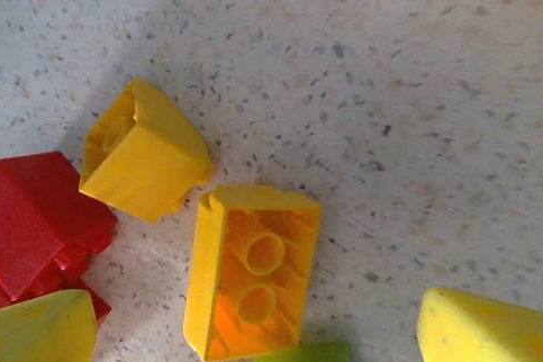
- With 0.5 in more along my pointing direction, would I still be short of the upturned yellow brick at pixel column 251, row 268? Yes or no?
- Yes.
